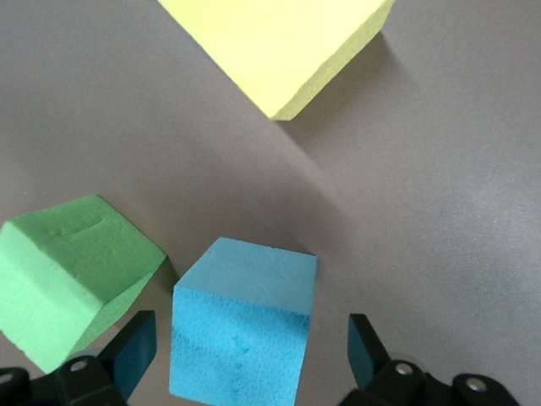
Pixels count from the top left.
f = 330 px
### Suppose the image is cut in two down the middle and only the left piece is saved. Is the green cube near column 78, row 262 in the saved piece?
yes

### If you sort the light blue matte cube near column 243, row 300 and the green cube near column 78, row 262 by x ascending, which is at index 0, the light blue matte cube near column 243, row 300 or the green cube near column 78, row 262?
the green cube

